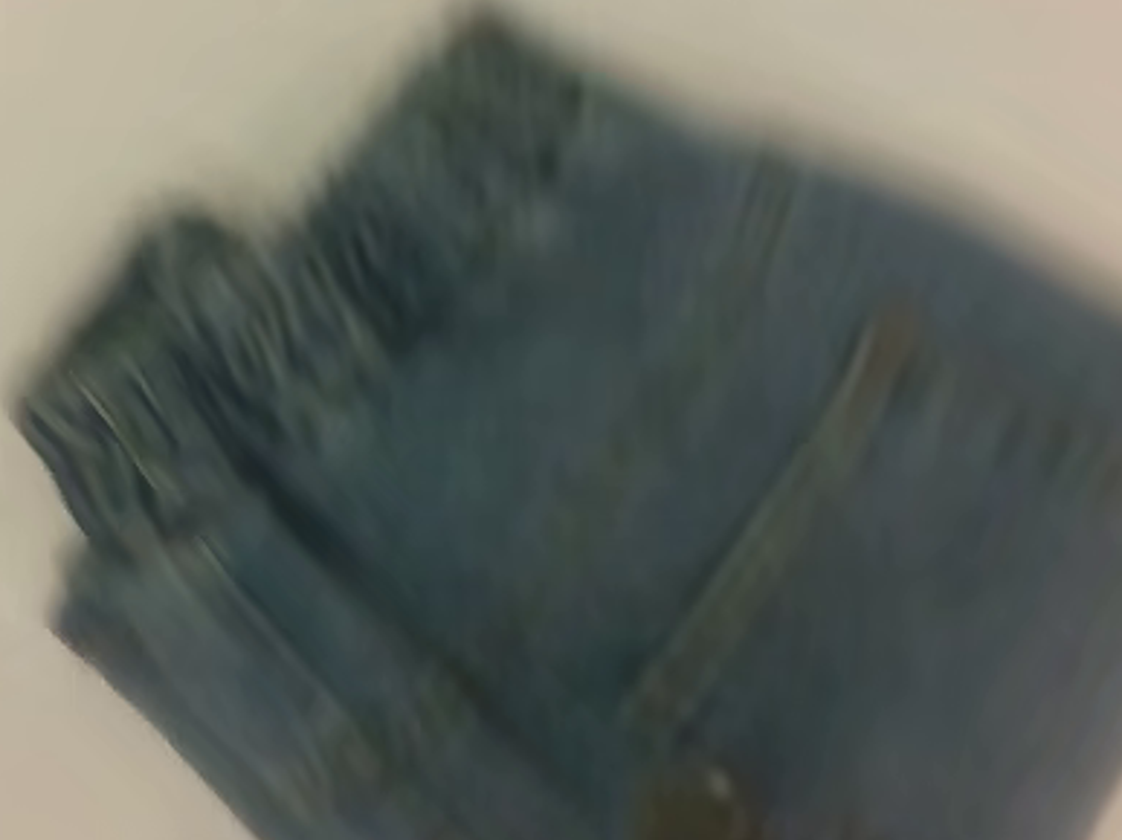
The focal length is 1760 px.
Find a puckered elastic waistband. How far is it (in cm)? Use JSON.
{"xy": [210, 360], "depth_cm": 45.8}
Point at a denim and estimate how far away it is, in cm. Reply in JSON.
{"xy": [616, 447], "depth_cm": 45.8}
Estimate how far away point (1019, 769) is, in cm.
45.0
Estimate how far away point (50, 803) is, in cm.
45.4
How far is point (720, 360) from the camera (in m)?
0.461
